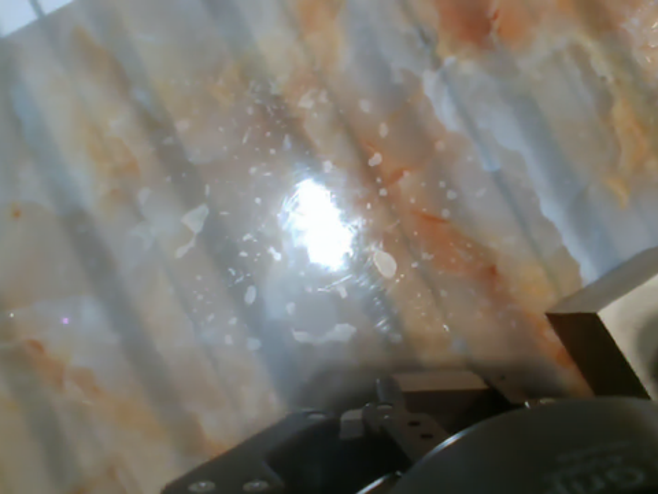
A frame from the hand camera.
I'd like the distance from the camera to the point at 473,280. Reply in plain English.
It's 248 millimetres away.
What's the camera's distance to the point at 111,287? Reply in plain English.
Its depth is about 245 millimetres.
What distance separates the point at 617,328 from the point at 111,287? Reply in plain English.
Around 185 millimetres, point to point.
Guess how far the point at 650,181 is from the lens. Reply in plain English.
The point at 650,181 sits about 254 millimetres away.
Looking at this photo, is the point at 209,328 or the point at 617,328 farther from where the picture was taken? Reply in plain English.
The point at 209,328 is further away.
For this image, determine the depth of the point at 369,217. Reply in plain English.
I'd say 250 millimetres.
